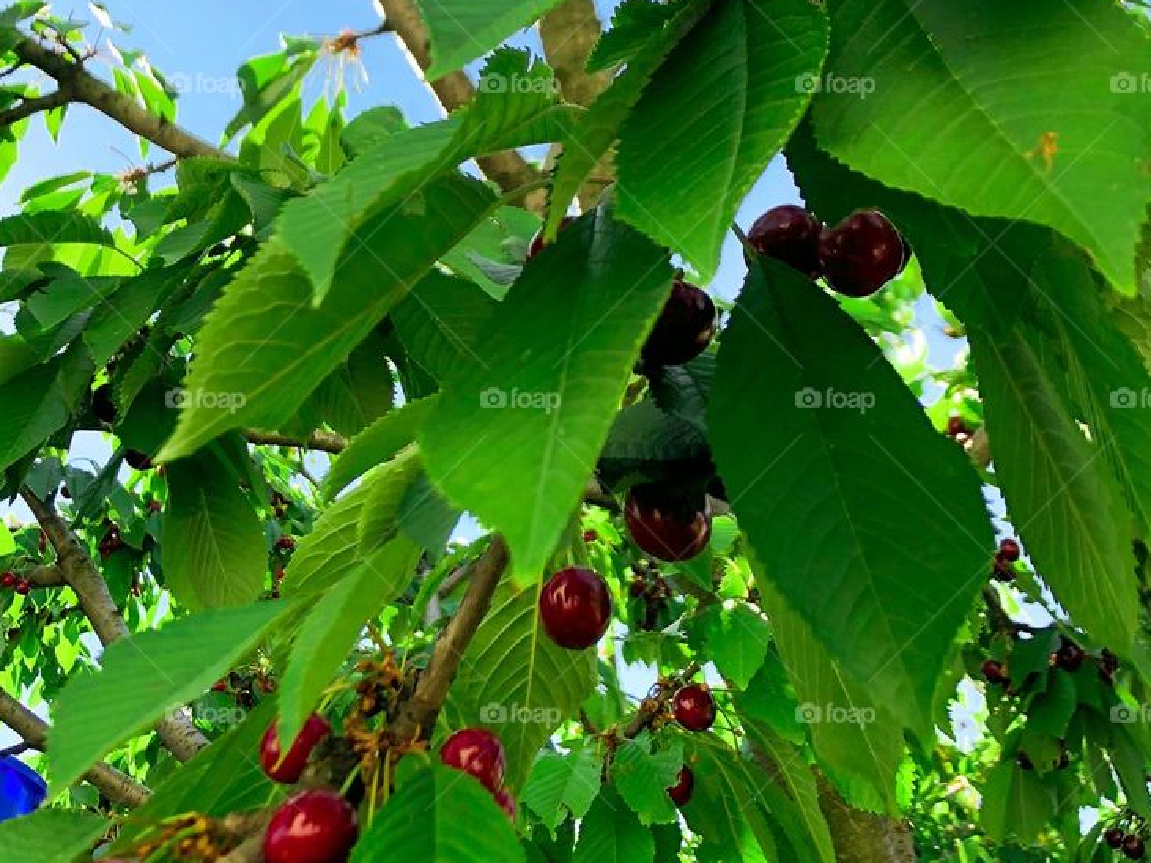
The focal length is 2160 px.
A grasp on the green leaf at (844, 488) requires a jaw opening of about 5.8 centimeters.
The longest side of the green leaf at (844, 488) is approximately 12.5 centimeters.
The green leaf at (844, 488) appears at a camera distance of 55.8 centimeters.
